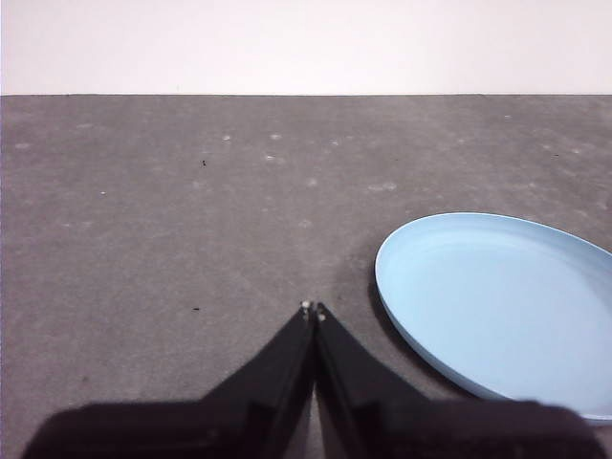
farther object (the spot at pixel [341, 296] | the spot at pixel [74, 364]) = spot at pixel [341, 296]
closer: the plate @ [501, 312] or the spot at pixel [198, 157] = plate @ [501, 312]
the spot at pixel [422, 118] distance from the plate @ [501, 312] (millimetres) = 451
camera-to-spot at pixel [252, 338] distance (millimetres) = 282
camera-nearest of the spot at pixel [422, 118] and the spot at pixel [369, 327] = spot at pixel [369, 327]
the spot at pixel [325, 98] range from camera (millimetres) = 765
